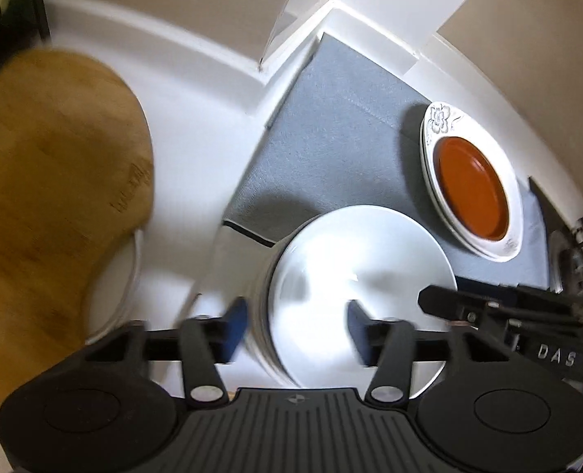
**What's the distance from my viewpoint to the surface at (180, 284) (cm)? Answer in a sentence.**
The camera is separated from the surface at (180, 284) by 22.2 centimetres.

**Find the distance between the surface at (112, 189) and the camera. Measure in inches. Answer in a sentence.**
The surface at (112, 189) sits 8.3 inches from the camera.

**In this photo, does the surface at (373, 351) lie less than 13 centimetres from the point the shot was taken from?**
Yes.

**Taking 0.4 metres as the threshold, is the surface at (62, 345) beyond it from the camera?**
No.

